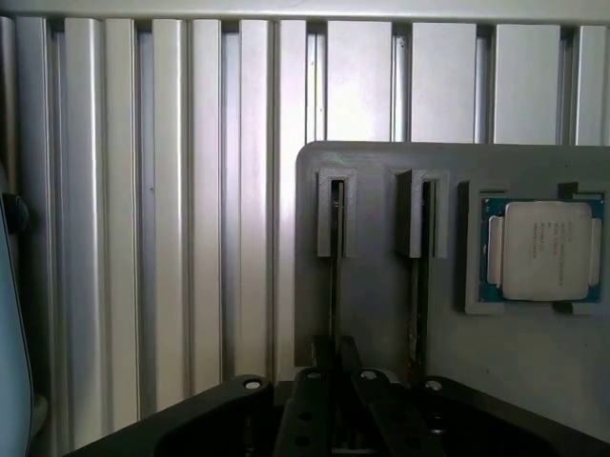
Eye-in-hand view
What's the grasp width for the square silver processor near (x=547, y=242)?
I'd estimate 3.8 cm.
